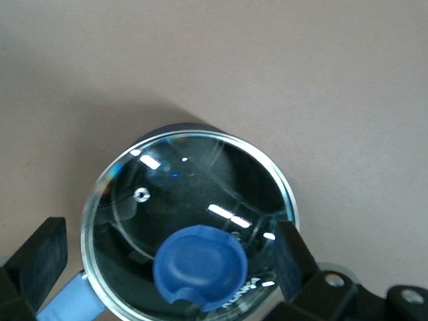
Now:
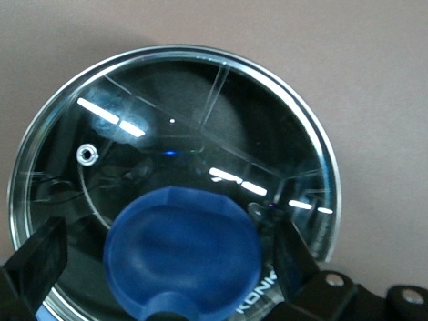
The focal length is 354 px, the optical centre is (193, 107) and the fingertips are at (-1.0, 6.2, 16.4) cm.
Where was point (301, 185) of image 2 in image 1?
[274, 221]
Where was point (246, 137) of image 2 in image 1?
[237, 181]
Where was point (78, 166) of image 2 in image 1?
[134, 201]
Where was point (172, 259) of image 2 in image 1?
[193, 267]
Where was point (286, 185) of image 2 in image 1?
[263, 221]
